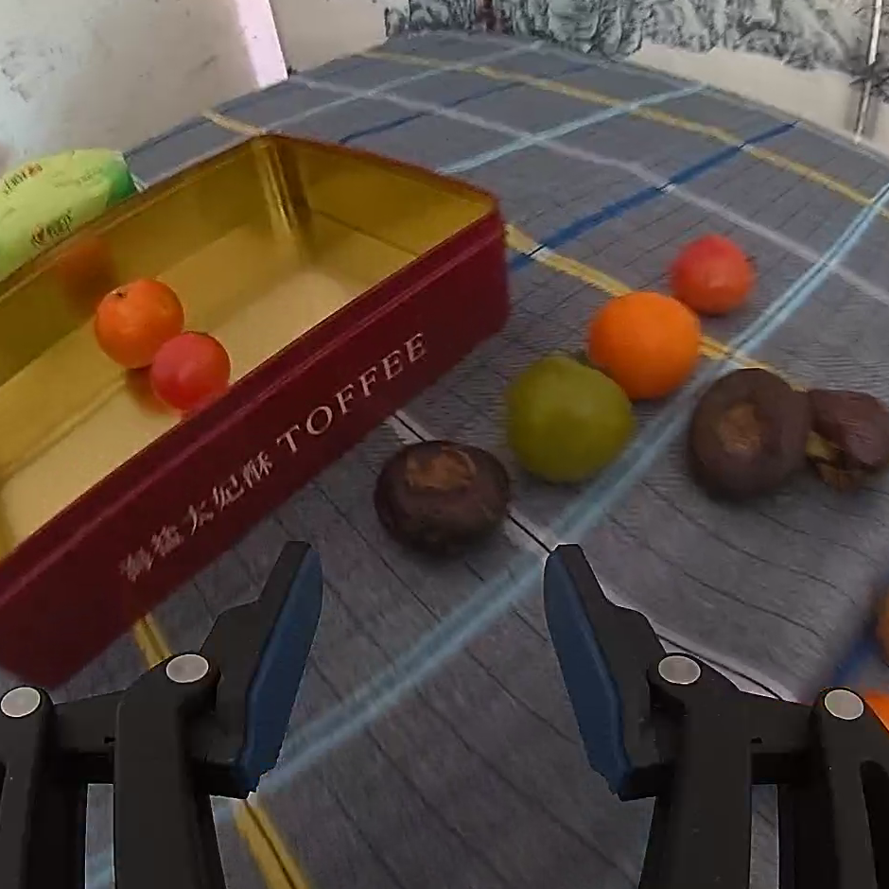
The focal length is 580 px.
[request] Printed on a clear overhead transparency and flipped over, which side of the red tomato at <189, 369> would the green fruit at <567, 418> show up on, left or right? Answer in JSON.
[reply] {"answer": "left"}
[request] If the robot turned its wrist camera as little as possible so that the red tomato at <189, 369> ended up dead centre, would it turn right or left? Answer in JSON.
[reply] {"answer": "left"}
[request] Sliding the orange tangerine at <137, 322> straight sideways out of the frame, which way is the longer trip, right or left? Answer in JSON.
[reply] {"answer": "right"}
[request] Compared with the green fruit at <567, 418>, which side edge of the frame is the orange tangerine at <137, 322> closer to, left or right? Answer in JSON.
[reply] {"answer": "left"}
